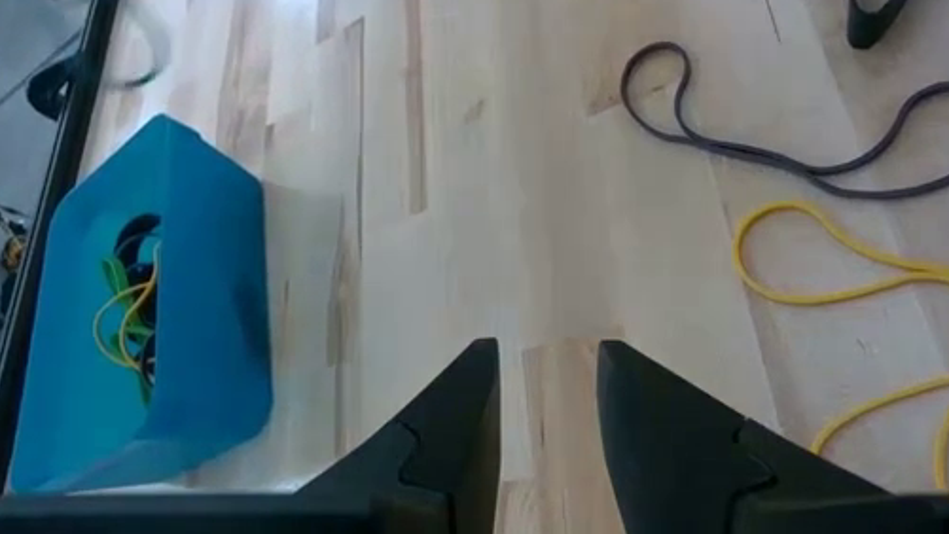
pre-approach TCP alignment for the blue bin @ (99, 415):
Left 23.6 cm; down 14.7 cm.
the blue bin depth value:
34.7 cm.
